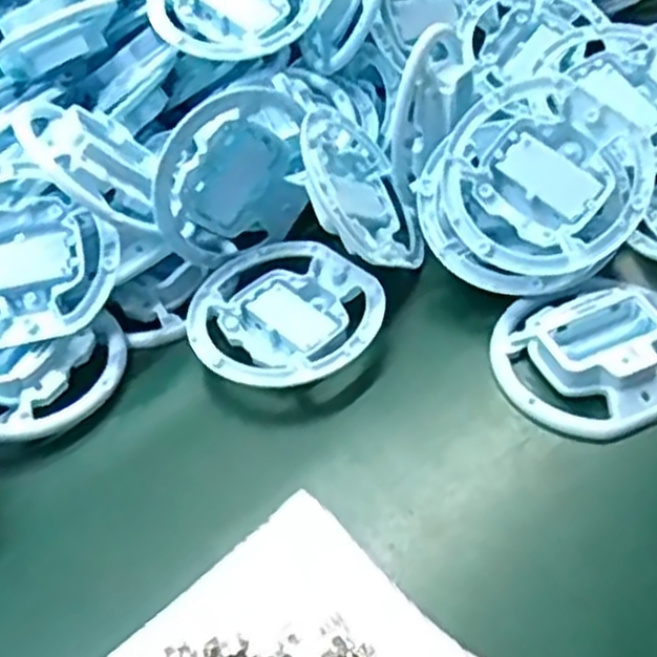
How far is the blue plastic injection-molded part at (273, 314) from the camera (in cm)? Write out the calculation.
Edge pixels: (186, 316), (385, 316)
Real size ≈ 10.8 cm
Apparent size = 385 - 186 = 199 px
Focal length ≈ 840 px
Distance = focal length * real size / apparent size = 840 * 10.8 / 199 = 45.6 cm
